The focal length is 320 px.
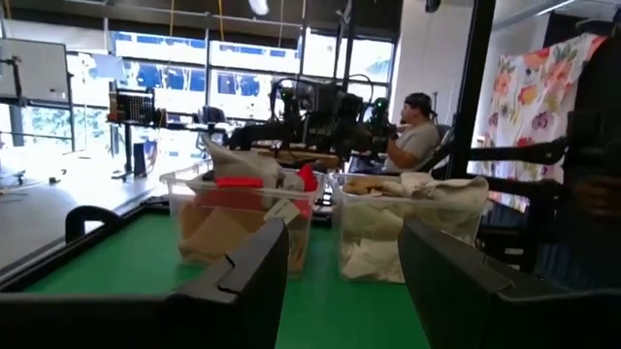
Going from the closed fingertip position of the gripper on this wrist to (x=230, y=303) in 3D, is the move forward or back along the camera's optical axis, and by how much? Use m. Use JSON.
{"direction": "back", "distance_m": 0.056}

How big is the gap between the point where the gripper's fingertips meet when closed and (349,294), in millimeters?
357

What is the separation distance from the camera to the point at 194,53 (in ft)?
11.774

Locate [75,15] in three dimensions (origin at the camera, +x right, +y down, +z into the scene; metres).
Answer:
(-2.639, -1.803, 3.446)

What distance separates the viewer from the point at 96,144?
3.467 m

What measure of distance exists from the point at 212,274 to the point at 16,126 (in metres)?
4.516

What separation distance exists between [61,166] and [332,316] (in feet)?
13.823

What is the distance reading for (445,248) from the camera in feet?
0.257

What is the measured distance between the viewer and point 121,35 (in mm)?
3518

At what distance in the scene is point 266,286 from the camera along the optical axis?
0.244 feet

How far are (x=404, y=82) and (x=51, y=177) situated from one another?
3.961 metres

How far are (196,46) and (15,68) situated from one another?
1.784m

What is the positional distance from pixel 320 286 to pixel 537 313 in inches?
16.63

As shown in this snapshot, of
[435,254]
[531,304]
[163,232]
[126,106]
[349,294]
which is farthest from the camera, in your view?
[126,106]

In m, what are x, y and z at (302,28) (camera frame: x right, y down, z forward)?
(-0.124, -1.692, 3.530)

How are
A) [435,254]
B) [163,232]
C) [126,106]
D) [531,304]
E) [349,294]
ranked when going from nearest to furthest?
[531,304] → [435,254] → [349,294] → [163,232] → [126,106]

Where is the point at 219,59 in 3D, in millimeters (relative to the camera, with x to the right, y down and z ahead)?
(-1081, -1376, 3621)

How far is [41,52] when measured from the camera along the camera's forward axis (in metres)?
3.174

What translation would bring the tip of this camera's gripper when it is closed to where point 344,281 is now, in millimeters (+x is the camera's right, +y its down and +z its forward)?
(37, 134, 355)

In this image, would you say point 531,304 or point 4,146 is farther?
point 4,146

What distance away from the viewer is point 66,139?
132.59 inches

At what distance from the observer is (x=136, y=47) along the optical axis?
3534 mm

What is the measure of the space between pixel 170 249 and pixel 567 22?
406.6cm

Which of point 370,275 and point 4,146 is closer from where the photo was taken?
point 370,275

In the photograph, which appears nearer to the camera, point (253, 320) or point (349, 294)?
point (253, 320)

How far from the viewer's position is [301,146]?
0.610m

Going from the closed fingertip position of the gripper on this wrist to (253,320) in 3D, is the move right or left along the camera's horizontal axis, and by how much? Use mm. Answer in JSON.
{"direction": "left", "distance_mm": 23}
